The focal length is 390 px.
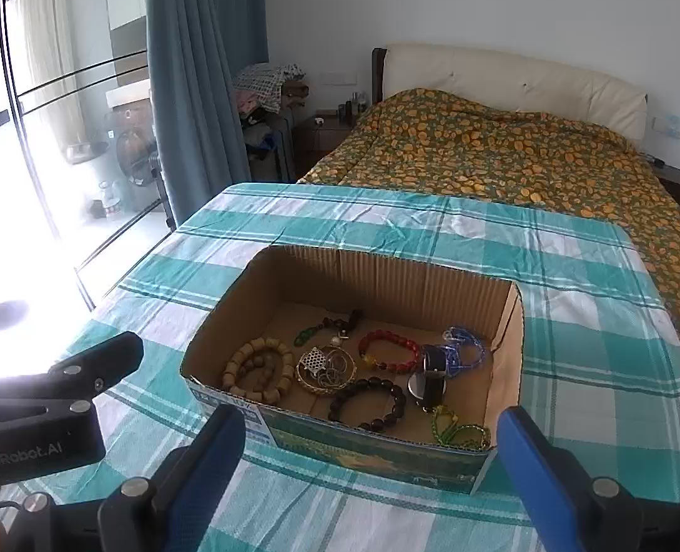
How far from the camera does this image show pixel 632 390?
0.34 metres

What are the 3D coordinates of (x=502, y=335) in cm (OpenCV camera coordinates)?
(17.4, 6.3, 38.4)

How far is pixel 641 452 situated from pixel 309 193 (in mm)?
731

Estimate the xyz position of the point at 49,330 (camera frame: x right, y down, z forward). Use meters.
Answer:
(-1.425, 0.233, 1.460)

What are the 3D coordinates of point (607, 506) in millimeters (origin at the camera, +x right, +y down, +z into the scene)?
(63, 54, 62)

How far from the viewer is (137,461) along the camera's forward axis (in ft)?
1.07

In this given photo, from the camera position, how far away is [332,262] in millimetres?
437

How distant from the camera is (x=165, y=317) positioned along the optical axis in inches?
19.90

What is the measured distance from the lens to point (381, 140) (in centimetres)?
191.8

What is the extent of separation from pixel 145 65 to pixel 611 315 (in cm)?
231.7

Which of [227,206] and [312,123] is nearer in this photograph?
[227,206]

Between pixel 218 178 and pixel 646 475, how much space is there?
6.705 feet

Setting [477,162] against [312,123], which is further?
[312,123]

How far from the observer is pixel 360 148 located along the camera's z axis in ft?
6.11

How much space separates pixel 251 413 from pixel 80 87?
3038 mm

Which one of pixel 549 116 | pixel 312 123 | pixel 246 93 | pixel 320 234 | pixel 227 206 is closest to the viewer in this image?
pixel 320 234

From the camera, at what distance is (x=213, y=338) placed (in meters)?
0.38

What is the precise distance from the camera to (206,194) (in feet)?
6.19

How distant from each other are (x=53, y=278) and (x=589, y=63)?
125.11 inches

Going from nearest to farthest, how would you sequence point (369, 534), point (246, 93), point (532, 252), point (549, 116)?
point (369, 534) → point (532, 252) → point (549, 116) → point (246, 93)

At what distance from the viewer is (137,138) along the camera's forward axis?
7.027 feet

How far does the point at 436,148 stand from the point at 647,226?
106.7 centimetres

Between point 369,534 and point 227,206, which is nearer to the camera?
point 369,534
